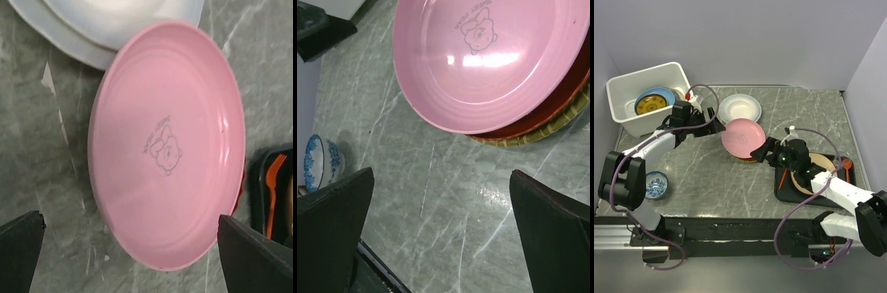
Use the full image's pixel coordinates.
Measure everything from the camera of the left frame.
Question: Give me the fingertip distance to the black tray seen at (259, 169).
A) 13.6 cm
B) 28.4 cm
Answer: B

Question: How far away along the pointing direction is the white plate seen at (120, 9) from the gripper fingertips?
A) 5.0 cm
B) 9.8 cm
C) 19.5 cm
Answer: C

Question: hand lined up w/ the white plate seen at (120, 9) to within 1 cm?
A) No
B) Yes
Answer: A

